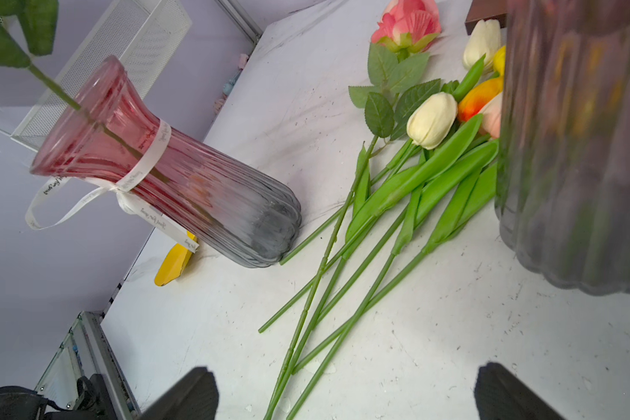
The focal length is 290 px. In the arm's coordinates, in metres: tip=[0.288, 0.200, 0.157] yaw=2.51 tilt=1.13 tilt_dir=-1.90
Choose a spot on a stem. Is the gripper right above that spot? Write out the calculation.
Stem: at (366, 301)
Where the gripper would land: (454, 400)
Offset right in the picture ≈ -0.059 m
Offset up in the picture ≈ 0.071 m
Picture right, in the arm's axes = (cos(yaw), sin(yaw)) = (cos(2.51), sin(2.51)) = (-0.807, 0.590)
Picture up, in the arm's axes = (-sin(yaw), cos(yaw)) = (-0.590, -0.807)
Move = offset right × picture right + offset up × picture up = -0.059 × (-0.807, 0.590) + 0.071 × (-0.590, -0.807) = (0.006, -0.092) m
Target = tip + move = (0.288, 0.200) + (0.006, -0.092) = (0.294, 0.108) m
Length of the move = √(0.006² + (-0.092)²) = 0.092 m
Lined up (within 0.02 m)? 0.092 ≥ 0.02, so no
